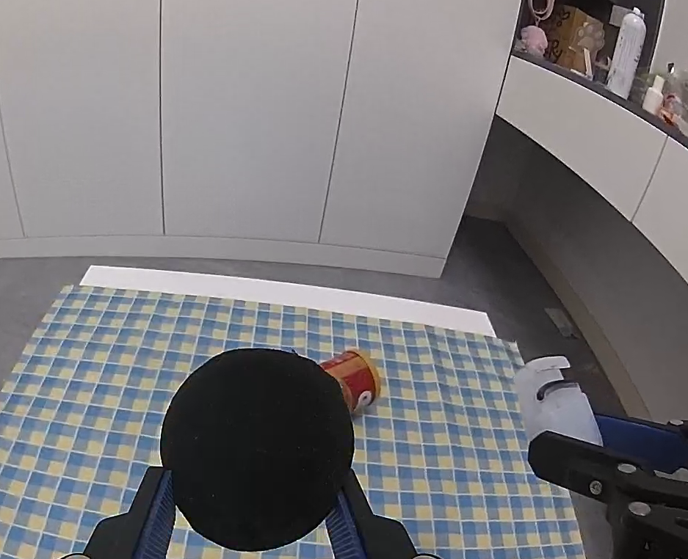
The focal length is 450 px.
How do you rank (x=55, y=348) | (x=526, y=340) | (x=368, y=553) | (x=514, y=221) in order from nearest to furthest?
(x=368, y=553) → (x=55, y=348) → (x=526, y=340) → (x=514, y=221)

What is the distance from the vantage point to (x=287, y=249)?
53.71 inches

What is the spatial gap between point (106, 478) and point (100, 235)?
1.098 metres

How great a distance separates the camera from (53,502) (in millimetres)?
265

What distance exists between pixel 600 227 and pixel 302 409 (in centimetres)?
168.8

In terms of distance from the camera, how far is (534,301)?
1.570 meters

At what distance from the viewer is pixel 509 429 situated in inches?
17.44

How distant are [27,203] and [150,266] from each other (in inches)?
17.22

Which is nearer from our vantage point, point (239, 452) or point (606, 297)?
point (239, 452)

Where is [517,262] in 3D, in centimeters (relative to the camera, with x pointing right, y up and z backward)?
(72.2, 9.5, -178.3)

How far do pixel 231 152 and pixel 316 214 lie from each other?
30.3 cm

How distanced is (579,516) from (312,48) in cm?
129.3

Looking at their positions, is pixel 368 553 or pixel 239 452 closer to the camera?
pixel 368 553

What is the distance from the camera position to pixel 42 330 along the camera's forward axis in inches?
16.05

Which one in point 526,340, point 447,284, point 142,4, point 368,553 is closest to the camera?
point 368,553

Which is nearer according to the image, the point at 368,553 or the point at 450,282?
the point at 368,553

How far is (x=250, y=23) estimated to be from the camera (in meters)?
0.956

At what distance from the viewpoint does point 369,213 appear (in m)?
1.335

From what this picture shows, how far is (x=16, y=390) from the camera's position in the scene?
0.338 m

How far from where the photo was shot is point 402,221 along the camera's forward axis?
136.5 cm

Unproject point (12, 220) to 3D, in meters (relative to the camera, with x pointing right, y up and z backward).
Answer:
(-0.986, 0.232, -1.103)

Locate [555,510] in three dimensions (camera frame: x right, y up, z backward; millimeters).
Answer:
(223, -211, -371)

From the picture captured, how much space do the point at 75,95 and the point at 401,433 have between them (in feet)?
3.644
